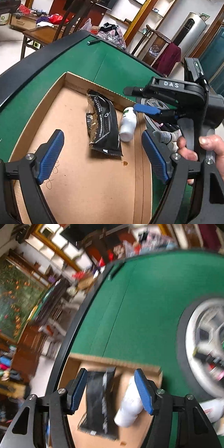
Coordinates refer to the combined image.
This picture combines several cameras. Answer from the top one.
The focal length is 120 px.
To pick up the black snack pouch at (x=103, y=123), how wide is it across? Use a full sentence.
The real width of the black snack pouch at (x=103, y=123) is roughly 5cm.
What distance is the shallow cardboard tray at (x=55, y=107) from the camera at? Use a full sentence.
The distance from the camera to the shallow cardboard tray at (x=55, y=107) comes out to 22cm.
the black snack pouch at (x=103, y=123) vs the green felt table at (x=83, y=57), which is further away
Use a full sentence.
Measured from the camera, the farther of the black snack pouch at (x=103, y=123) and the green felt table at (x=83, y=57) is the green felt table.
